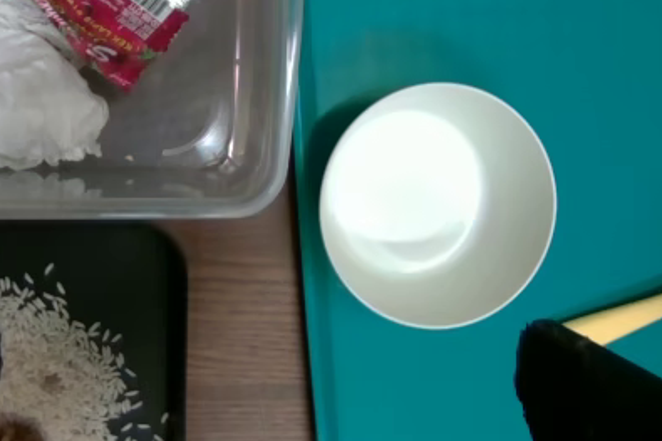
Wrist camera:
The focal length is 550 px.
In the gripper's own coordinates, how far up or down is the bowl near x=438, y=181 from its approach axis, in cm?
7.9 centimetres down
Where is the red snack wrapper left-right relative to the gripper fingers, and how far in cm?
7.0 centimetres left
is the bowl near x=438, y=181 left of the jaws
no
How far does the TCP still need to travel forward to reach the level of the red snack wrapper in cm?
19.5 centimetres
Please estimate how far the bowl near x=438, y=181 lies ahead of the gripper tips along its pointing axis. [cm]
19.5 centimetres
